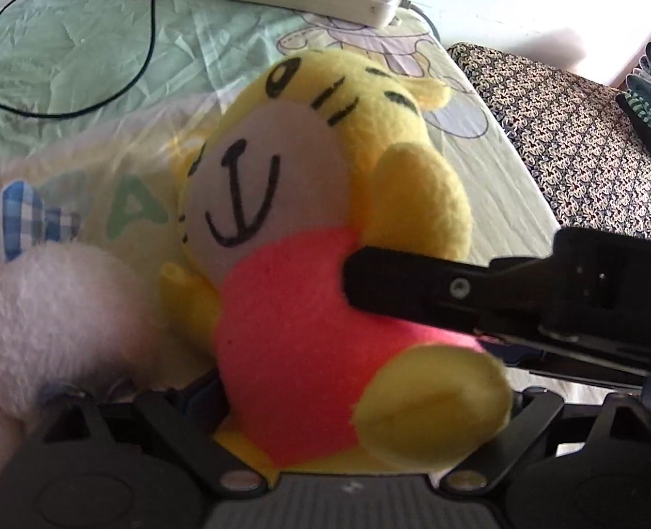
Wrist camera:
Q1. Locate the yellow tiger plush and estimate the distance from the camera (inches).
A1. column 301, row 323, 4 inches

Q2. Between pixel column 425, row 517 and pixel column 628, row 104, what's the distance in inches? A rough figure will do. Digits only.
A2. 38

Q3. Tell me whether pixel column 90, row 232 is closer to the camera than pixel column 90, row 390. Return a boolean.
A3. False

